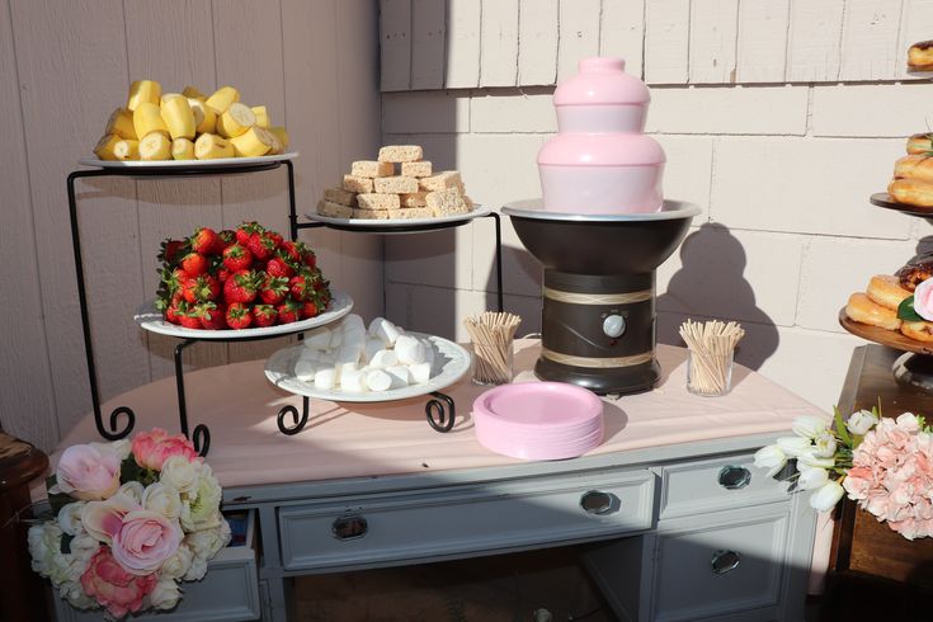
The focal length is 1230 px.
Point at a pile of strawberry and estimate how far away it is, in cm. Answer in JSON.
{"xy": [239, 279], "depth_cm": 153.3}
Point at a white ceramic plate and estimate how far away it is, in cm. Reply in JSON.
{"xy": [189, 161], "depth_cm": 149.9}
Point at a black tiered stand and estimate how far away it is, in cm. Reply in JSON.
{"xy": [201, 433], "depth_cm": 164.9}
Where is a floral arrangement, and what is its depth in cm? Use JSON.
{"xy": [128, 522], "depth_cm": 141.6}
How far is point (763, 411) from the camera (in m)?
1.728
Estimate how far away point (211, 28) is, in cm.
200.2
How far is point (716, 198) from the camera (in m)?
2.136
